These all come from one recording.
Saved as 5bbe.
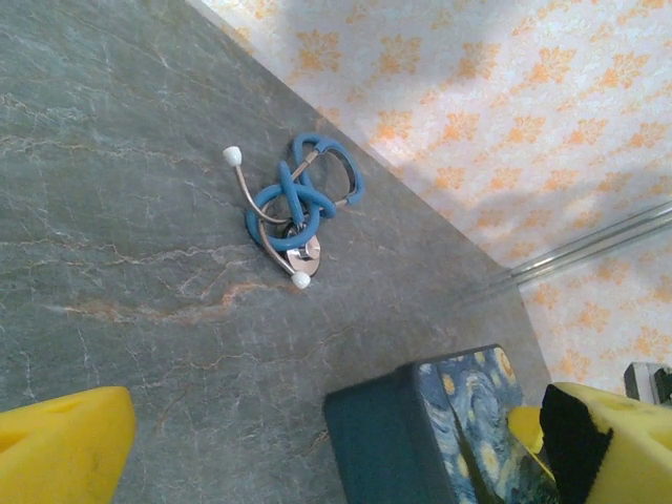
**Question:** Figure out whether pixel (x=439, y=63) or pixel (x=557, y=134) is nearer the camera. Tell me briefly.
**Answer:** Pixel (x=439, y=63), by the look of it.

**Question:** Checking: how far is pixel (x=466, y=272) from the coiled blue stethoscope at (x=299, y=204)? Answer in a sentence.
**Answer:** They're about 0.385 m apart.

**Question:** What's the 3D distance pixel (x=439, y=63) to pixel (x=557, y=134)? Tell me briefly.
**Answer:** Roughly 0.227 m.

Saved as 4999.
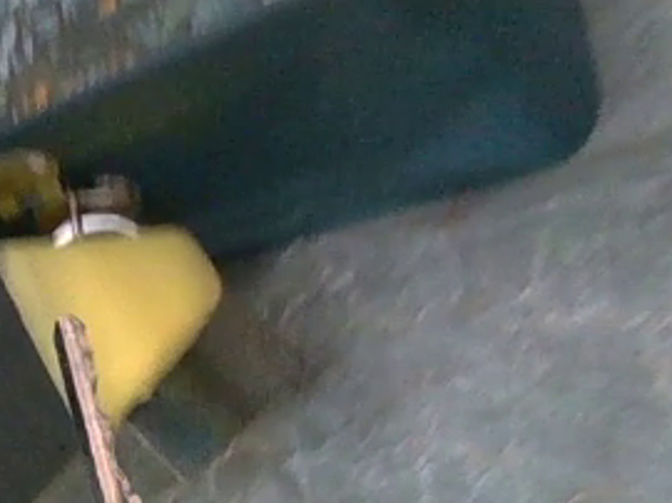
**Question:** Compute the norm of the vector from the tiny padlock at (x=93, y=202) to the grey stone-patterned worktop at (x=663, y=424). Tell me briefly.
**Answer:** Around 0.100 m.

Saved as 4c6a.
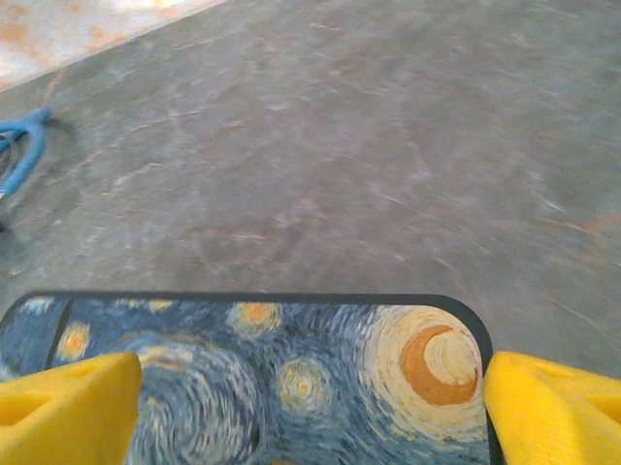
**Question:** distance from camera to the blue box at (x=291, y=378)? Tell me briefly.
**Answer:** Maybe 0.112 m.

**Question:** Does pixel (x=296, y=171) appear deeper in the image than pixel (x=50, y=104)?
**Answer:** Nope.

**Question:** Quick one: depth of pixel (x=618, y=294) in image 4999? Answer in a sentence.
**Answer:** I'd estimate 0.171 m.

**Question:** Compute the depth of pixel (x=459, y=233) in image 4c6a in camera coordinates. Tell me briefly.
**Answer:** 0.184 m or so.

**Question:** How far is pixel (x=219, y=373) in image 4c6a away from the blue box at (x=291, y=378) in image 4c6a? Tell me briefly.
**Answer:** Roughly 0.023 m in a straight line.

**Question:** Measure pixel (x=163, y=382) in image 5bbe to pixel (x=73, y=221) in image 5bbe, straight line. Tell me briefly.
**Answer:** Estimated: 0.092 m.

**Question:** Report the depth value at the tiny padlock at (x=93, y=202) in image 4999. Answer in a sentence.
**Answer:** It's about 0.169 m away.

